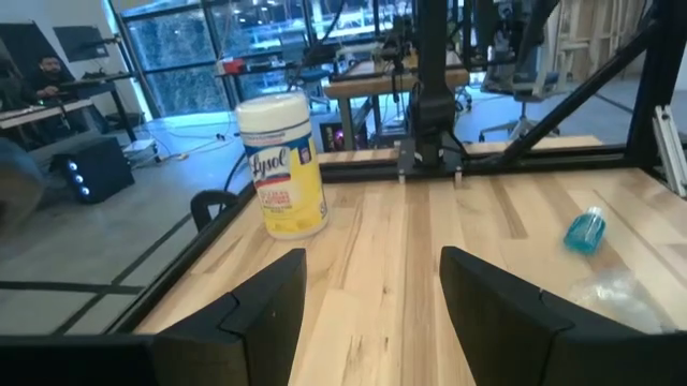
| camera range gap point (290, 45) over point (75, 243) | 1.73 meters |
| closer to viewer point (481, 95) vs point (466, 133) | point (466, 133) |
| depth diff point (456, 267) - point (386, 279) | -0.35 meters |
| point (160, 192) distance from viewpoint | 3.24 meters |
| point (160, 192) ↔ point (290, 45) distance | 2.34 meters |
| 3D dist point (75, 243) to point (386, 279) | 2.94 meters |
